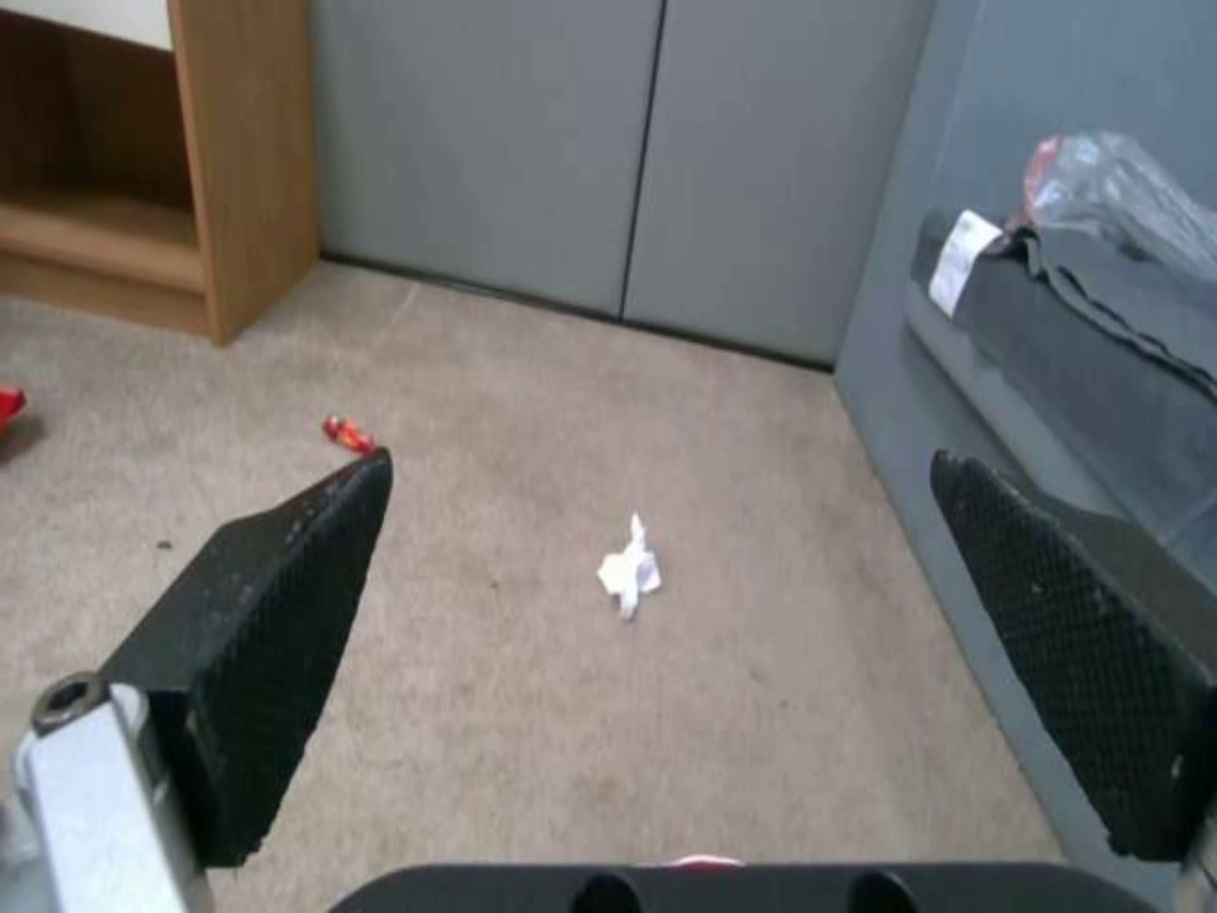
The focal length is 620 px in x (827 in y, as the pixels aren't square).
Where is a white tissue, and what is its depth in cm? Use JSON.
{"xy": [628, 572], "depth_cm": 62.5}
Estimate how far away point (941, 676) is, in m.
0.597
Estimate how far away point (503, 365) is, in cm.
89.0
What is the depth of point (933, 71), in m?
0.853
